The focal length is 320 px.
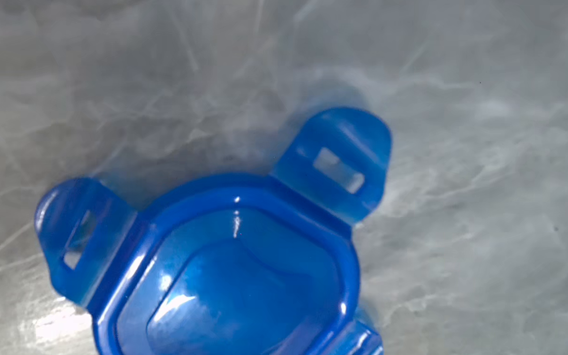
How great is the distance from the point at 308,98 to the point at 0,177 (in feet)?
0.296

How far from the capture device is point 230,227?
89mm

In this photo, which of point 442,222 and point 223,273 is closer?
point 223,273

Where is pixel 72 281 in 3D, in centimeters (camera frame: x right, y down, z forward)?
(-6.0, 2.8, 7.8)

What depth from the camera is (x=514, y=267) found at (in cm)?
14.6

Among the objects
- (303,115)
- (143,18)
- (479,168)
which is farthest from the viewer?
(479,168)

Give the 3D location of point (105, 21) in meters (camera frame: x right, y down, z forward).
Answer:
(-0.044, -0.036, 0.074)

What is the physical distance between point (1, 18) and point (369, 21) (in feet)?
0.306

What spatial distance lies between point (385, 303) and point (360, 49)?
89mm

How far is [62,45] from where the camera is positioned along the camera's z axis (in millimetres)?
72

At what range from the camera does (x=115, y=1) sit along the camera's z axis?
0.073 metres

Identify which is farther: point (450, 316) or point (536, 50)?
point (450, 316)

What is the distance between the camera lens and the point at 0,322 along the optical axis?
0.281 feet

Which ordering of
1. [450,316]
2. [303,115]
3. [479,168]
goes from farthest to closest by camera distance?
[450,316]
[479,168]
[303,115]

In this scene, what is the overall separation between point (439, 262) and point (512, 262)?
0.101 feet

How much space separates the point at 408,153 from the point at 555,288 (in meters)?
0.096

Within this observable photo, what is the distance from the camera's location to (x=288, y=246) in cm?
9.9

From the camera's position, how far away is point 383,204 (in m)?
0.117

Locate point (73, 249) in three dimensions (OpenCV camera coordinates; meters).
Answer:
(-0.060, 0.019, 0.079)

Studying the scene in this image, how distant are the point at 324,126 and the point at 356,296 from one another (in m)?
0.056

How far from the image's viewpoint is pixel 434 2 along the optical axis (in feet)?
0.328

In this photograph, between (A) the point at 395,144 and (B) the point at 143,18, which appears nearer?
(B) the point at 143,18

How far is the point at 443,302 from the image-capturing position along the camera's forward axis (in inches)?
5.60
